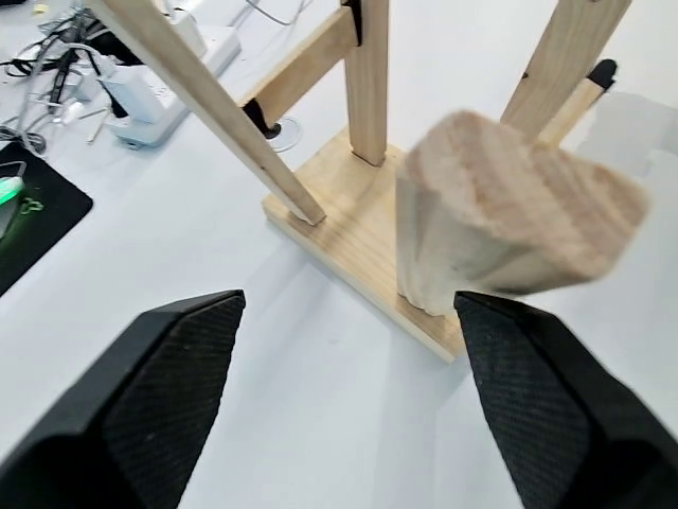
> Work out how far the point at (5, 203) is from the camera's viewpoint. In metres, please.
0.417 m
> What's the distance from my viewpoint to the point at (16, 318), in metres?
0.347 m
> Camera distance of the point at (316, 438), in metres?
0.246 m
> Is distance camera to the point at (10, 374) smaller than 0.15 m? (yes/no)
no
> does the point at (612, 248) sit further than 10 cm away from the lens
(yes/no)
no
